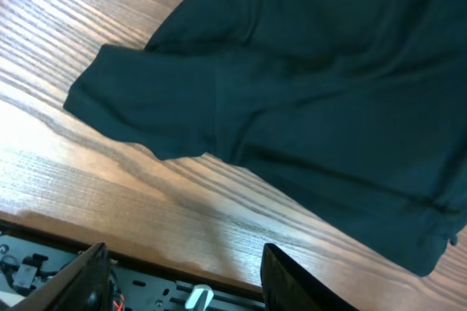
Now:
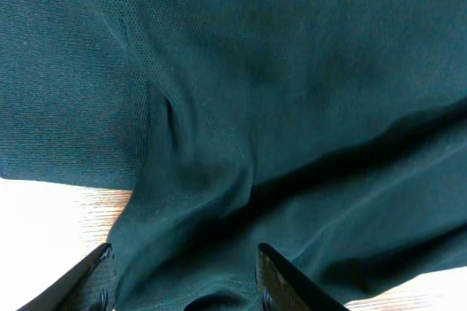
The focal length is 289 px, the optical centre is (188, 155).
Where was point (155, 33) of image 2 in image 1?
out of view
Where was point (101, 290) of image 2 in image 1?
on the gripper
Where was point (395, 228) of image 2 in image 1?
[385, 154]
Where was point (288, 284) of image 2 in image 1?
on the gripper
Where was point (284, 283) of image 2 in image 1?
on the gripper
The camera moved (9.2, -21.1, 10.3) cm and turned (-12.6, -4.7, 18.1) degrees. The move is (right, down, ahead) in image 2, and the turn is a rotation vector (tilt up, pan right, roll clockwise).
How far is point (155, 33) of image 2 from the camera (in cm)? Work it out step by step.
Same point in image 1: out of view, so can't triangulate
Depth by eye: about 11.1 cm
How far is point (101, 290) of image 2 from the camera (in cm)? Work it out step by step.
Same point in image 1: it moves with the camera, so can't triangulate
Depth by eye: about 8.1 cm
